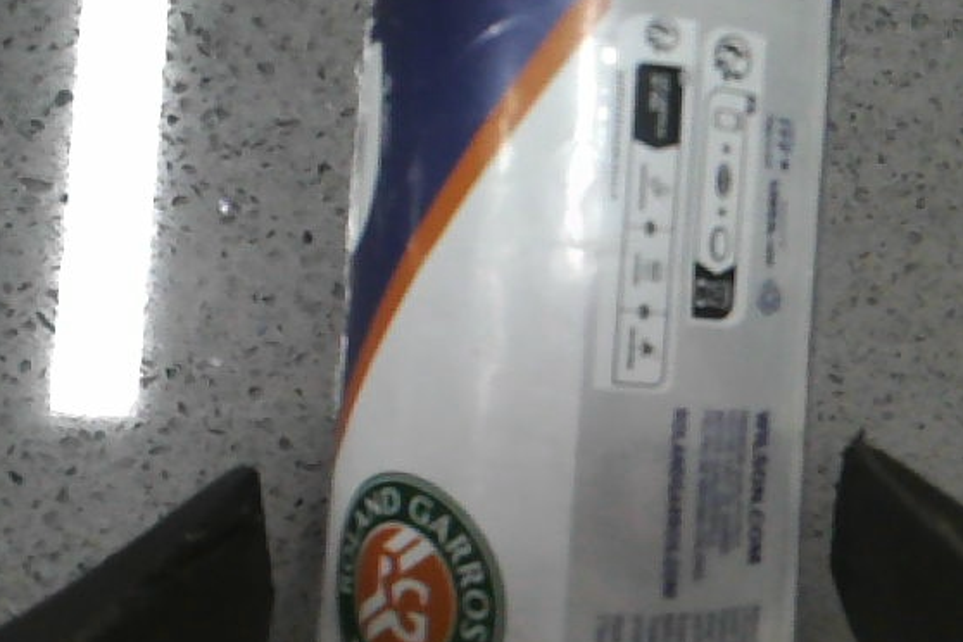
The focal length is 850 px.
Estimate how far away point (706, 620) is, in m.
0.100
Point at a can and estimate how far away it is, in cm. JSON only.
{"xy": [577, 290], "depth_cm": 9.5}
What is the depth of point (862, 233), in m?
0.188
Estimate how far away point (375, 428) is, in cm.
10.1
